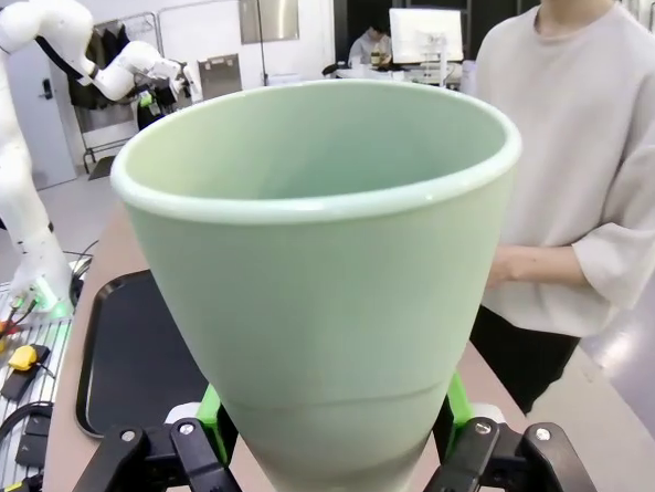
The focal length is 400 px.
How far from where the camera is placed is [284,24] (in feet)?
12.500

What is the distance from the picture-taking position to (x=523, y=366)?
67.2 centimetres

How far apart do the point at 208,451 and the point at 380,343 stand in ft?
0.188

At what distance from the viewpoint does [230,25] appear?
3.637m

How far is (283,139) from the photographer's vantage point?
113mm

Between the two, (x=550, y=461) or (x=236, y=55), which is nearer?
(x=550, y=461)

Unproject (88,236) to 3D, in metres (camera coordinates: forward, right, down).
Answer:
(2.554, -1.741, -0.082)

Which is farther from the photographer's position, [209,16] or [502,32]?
[209,16]

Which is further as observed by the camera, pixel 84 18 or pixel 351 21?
pixel 351 21

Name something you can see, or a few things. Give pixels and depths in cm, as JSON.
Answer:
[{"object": "monitor", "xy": [424, 33], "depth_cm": 267.6}]

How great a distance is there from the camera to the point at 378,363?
0.069m

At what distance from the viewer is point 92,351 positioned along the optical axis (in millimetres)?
519

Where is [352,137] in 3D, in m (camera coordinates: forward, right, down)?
(0.113, 0.007, -0.032)

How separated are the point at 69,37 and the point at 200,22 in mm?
3429

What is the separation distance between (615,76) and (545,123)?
136 millimetres

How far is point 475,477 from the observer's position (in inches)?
3.05

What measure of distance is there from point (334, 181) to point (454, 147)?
40 mm

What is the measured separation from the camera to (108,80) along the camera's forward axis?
0.885 m
